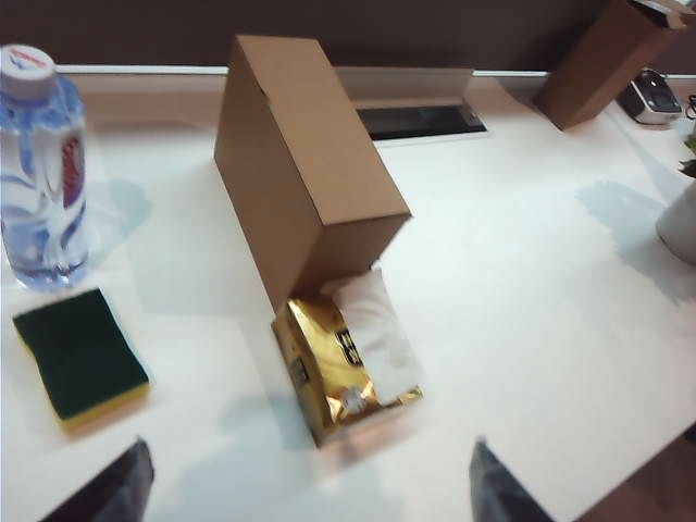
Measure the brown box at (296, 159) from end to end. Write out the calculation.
Actual size ~ 25.4 cm
Edge pixels: (243, 36), (347, 274)
Size in the image = sqrt((347 - 243)**2 + (274 - 36)**2) = 260 px
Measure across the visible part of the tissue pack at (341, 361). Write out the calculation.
Actual size ~ 12.4 cm
Edge pixels: (311, 298), (367, 415)
Size in the image = sqrt((367 - 311)**2 + (415 - 298)**2) = 130 px
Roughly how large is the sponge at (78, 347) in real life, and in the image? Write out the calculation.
Actual size ~ 10.2 cm
Edge pixels: (56, 302), (108, 408)
Size in the image = sqrt((108 - 56)**2 + (408 - 302)**2) = 118 px
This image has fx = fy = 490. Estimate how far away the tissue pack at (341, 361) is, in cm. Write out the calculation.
Distance from the camera = focal length * actual size / size in the image = 490 * 12.4 / 130 = 46.7 cm
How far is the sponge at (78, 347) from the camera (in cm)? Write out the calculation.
Distance from the camera = focal length * actual size / size in the image = 490 * 10.2 / 118 = 42.4 cm
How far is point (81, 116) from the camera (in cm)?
32.8
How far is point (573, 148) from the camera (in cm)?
99.1
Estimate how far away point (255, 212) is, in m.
0.53
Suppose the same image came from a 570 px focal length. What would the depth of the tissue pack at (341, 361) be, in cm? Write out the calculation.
Distance from the camera = focal length * actual size / size in the image = 570 * 12.4 / 130 = 54.4 cm
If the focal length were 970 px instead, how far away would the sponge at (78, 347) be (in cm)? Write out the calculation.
Distance from the camera = focal length * actual size / size in the image = 970 * 10.2 / 118 = 83.8 cm
